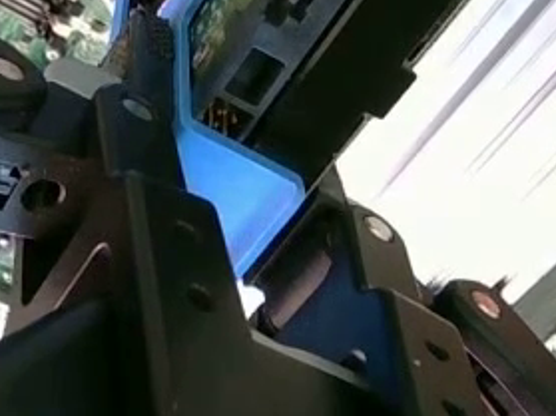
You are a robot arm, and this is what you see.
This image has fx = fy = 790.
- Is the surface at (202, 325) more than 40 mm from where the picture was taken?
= yes
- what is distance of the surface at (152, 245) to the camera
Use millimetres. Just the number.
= 85
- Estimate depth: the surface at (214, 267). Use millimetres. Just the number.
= 88
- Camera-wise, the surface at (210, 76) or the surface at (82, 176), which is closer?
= surface at (82, 176)
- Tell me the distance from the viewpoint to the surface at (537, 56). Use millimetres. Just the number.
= 461
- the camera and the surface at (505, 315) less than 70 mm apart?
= no
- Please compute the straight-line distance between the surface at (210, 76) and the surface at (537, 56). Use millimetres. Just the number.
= 365
